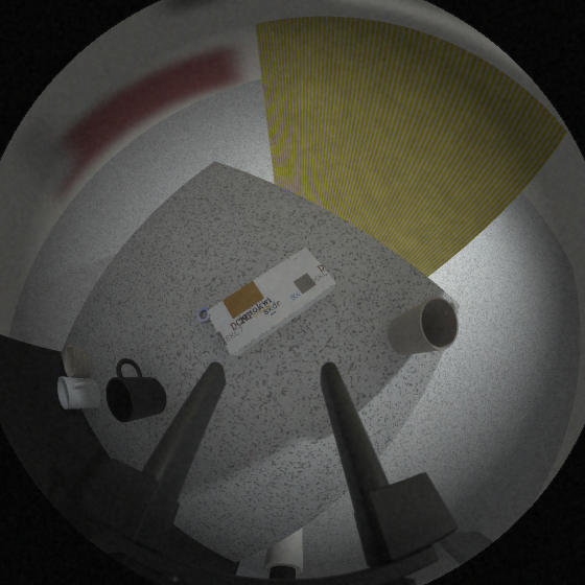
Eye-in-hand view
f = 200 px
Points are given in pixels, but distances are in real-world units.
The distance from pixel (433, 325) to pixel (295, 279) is 10.0 inches.
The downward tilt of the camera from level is 70°.
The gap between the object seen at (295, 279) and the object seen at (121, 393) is 6.8 inches.
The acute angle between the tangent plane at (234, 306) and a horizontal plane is 0°.
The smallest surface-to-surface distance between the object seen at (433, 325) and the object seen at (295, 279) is 4.9 inches.
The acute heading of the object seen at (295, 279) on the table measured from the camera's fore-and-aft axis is 59°.
